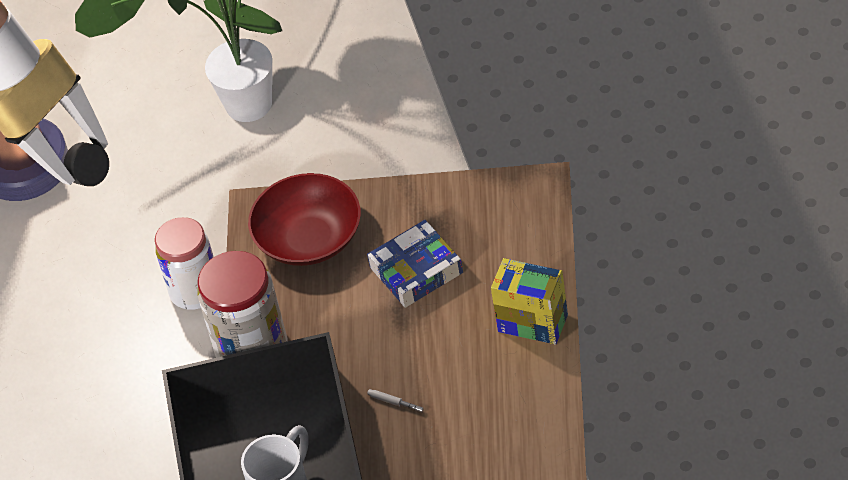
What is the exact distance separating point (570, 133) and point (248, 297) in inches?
60.81

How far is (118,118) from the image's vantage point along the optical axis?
3600 mm

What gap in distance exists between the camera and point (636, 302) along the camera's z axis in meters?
4.437

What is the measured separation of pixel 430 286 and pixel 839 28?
1610mm

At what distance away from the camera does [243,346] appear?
326.5cm

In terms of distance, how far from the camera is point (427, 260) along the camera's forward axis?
11.018 feet

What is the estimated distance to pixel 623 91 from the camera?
15.464 feet

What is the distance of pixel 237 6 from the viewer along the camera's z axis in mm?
3509

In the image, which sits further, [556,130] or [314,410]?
[556,130]

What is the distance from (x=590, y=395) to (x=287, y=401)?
113.3cm

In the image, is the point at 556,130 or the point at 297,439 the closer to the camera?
the point at 297,439

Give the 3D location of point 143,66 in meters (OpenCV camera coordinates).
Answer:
(-0.368, -0.227, 3.651)

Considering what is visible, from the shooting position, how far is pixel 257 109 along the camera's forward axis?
3551 mm

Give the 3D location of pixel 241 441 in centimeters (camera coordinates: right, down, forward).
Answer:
(-21.3, 23.6, 325.8)

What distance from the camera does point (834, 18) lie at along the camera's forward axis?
475.9 cm

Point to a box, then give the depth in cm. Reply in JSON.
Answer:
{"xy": [529, 301], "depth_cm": 324.1}

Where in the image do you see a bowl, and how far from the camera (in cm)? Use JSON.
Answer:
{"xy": [304, 219], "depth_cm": 345.2}

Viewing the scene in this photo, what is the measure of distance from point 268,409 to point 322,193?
1.037 ft

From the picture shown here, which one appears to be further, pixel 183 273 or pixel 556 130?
pixel 556 130
